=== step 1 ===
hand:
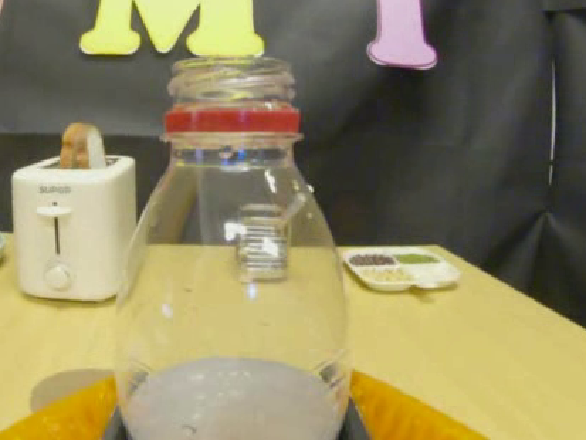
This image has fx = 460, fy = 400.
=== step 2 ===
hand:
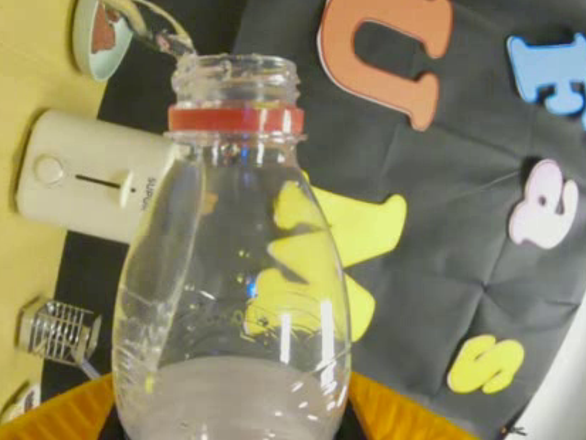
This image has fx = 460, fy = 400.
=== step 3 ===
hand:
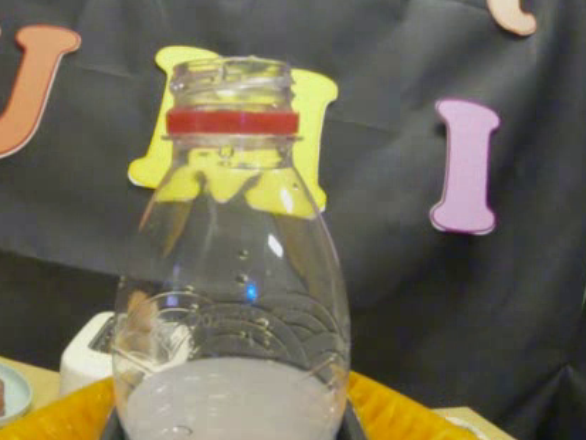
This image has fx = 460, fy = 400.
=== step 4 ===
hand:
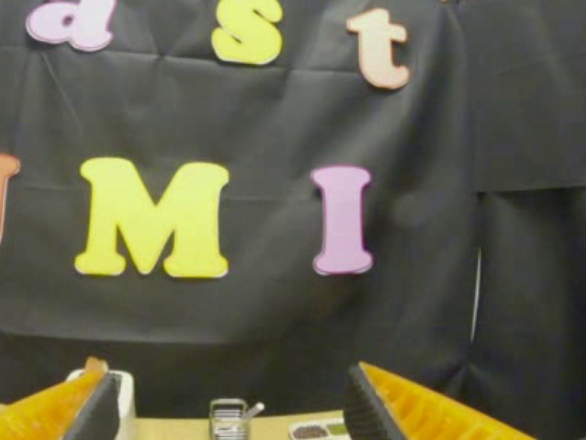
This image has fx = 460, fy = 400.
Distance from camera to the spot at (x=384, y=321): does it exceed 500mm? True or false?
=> True.
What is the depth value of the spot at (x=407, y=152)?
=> 1244mm.
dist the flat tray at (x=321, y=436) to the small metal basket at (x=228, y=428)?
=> 194mm.
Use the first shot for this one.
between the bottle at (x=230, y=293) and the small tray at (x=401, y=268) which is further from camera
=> The small tray.
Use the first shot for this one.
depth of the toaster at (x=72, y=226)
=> 451mm.
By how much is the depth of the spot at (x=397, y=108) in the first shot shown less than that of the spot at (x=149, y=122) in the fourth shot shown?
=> 143mm.
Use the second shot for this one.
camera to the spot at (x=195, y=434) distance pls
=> 94mm.
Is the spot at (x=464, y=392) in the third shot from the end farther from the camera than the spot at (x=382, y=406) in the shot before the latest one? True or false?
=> True.
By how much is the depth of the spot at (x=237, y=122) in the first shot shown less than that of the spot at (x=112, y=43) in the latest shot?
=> 936mm.
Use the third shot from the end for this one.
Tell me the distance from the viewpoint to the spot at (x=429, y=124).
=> 947mm.
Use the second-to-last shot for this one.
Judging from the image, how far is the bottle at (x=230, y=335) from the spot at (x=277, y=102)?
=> 59mm.
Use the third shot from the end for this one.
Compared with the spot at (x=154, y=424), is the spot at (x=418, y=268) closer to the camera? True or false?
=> False.
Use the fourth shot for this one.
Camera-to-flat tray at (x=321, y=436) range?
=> 848mm.
